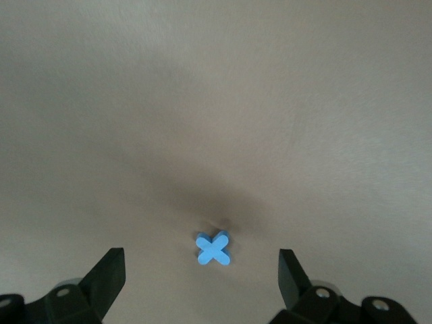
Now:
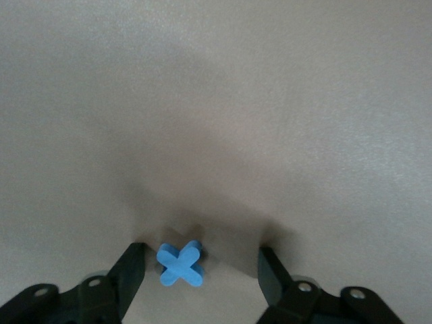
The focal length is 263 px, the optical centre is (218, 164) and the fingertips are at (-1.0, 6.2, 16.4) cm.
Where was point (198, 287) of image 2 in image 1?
[227, 266]
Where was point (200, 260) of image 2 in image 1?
[229, 245]
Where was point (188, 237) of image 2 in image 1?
[220, 227]
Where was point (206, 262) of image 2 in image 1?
[233, 246]
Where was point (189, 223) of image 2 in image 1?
[219, 218]
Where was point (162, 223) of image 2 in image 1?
[199, 217]
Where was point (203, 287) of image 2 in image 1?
[231, 266]
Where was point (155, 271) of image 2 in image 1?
[194, 253]
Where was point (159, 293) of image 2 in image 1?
[197, 270]
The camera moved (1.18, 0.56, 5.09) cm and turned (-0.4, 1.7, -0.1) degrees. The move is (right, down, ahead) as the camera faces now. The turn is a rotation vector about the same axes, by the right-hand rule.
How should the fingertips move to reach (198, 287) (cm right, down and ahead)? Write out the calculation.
In image 1: (227, 266)
Lens distortion: small
Without the rotation = (227, 266) rotated by (0.4, -1.7, 0.1) degrees = (219, 264)
Shift in y = 264 − 287 = -23 px
Pixels from centre = 264 − 164 = 100 px
Depth = (focal length × move down − pixels from centre × move ahead) / shift = (263 × 0.56 − 100 × 5.09) / (-23) = (147.28 − 509) / (-23) = -361.72 / (-23) = 15.7 cm
Right of the camera = (x − centre x) × depth / focal length = (198 − 218) × 15.7 / 263 = -1.2 cm
Down from the camera = (y − centre y) × depth / focal length = (287 − 164) × 15.7 / 263 = 7.3 cm
From the fingertips = (right, down, depth) − fingertips = (-1.2, 7.3, 15.7) − (-1.0, 6.2, 16.4) = (-0.2, 1.1, -0.7) cm
Between the fingers? maybe
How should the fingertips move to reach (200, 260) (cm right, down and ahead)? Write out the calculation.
In image 1: (229, 245)
Lens distortion: small
Without the rotation = (229, 245) rotated by (0.4, -1.7, 0.1) degrees = (221, 243)
Shift in x = 221 − 200 = 21 px
Pixels from centre = 221 − 218 = 3 px
Depth = (focal length × move right − pixels from centre × move ahead) / shift = (263 × 1.18 − 3 × 5.09) / 21 = (310.34 − 15.27) / 21 = 295.07 / 21 = 14.1 cm
Right of the camera = (x − centre x) × depth / focal length = (200 − 218) × 14.1 / 263 = -1.0 cm
Down from the camera = (y − centre y) × depth / focal length = (260 − 164) × 14.1 / 263 = 5.1 cm
From the fingertips = (right, down, depth) − fingertips = (-1.0, 5.1, 14.1) − (-1.0, 6.2, 16.4) = (0.0, -1.1, -2.3) cm
Between the fingers? maybe
